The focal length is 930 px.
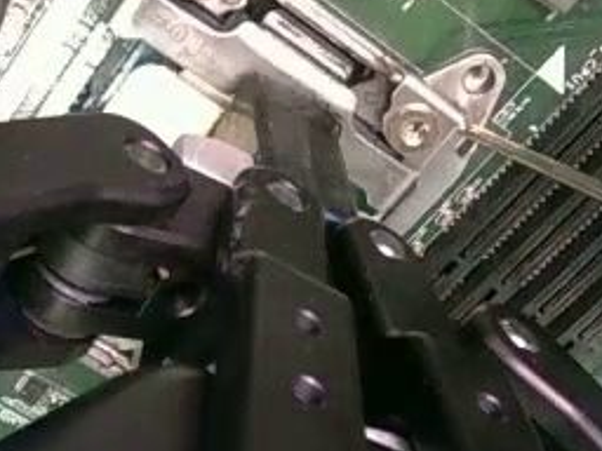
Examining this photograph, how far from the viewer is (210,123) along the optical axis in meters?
0.16

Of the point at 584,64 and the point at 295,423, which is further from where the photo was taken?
the point at 584,64

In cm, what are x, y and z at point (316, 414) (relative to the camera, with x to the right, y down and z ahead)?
(0.1, 1.6, 8.1)

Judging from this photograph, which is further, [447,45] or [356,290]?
[447,45]

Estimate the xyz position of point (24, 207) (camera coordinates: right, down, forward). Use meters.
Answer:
(-0.028, -0.002, 0.092)

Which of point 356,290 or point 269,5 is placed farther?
point 269,5

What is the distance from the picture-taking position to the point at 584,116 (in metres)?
0.17

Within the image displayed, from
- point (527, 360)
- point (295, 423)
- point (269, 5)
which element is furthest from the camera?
point (269, 5)

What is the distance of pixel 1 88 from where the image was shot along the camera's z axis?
158 millimetres

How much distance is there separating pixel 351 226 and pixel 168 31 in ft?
0.15

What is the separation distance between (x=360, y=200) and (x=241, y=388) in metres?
0.09

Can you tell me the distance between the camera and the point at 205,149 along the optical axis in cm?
13.5

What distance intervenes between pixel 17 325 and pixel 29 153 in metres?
0.02

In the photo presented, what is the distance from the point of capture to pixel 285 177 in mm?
130

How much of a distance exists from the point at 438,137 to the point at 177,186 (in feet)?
0.21

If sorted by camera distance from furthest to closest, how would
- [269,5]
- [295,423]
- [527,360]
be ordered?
[269,5], [527,360], [295,423]

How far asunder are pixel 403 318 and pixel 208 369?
30 mm

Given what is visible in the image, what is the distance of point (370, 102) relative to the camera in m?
0.16

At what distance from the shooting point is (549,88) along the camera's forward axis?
16.7 cm

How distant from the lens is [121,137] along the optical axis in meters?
0.12

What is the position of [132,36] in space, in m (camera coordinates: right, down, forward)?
(-0.028, -0.031, 0.150)

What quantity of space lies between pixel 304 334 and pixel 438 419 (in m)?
0.02

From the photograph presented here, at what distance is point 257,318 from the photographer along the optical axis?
0.294 ft
